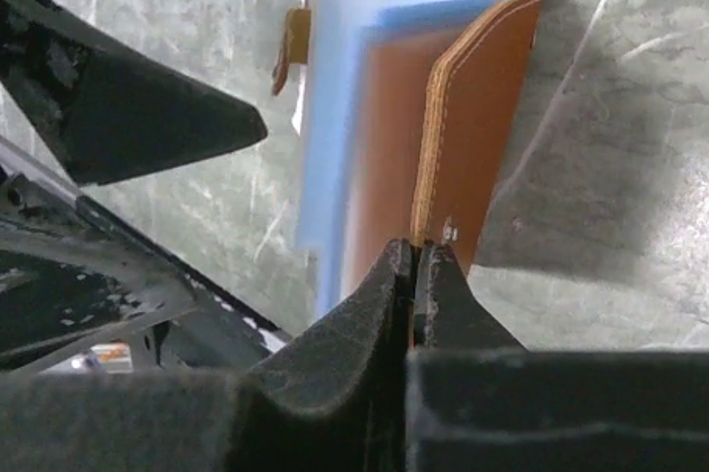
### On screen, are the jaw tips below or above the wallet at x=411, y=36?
below

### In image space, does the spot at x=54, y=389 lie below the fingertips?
yes

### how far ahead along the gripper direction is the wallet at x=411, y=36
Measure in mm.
43

